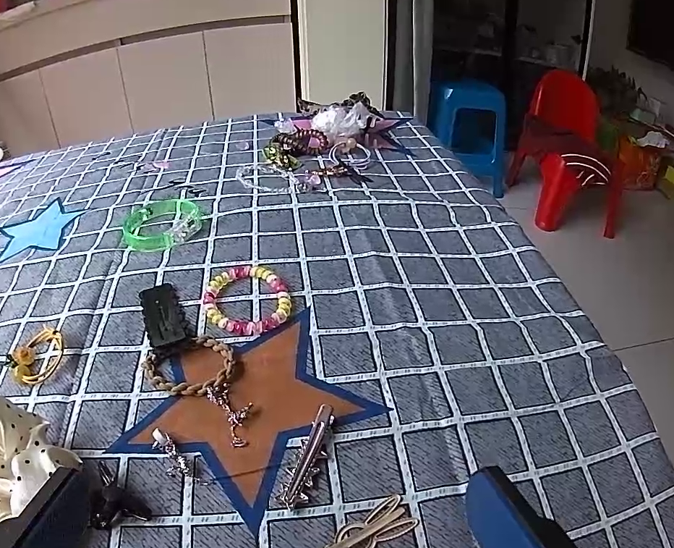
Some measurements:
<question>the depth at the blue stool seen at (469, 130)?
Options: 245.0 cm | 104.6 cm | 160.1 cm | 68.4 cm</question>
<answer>160.1 cm</answer>
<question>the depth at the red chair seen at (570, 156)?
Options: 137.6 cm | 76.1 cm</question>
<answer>137.6 cm</answer>
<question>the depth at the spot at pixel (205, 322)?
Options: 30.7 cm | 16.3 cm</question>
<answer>30.7 cm</answer>
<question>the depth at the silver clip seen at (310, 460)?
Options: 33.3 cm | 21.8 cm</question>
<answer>21.8 cm</answer>
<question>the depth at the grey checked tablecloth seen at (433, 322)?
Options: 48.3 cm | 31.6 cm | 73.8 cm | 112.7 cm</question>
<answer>31.6 cm</answer>
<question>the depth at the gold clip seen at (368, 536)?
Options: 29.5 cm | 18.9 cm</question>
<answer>18.9 cm</answer>
